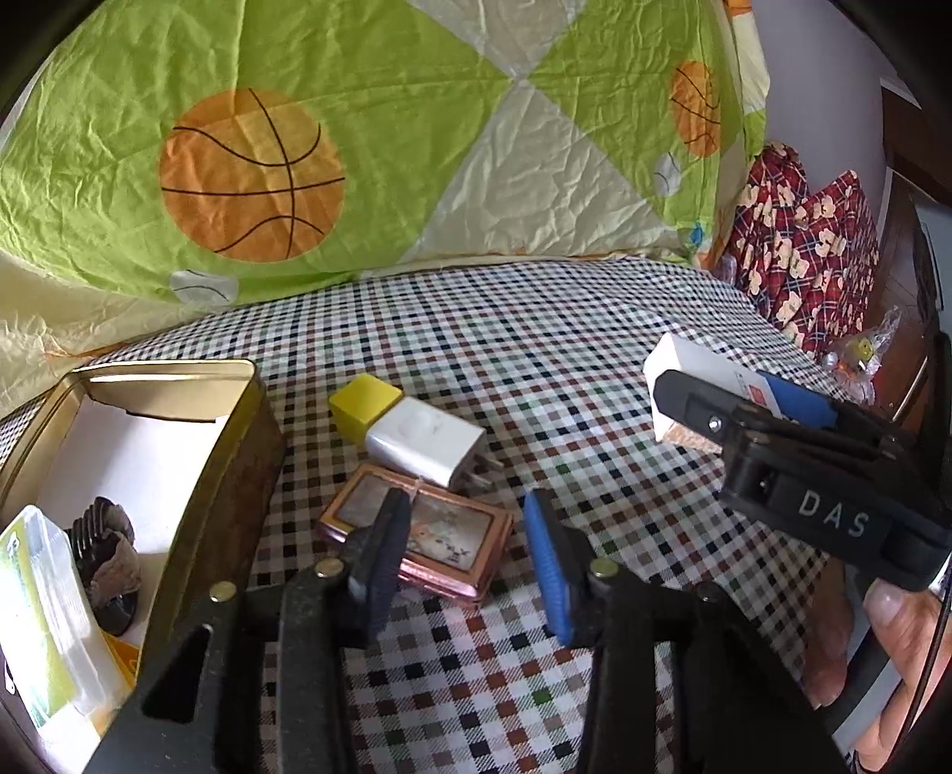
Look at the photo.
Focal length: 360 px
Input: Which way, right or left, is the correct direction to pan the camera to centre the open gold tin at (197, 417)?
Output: left
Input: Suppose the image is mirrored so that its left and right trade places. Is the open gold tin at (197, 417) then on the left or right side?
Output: right
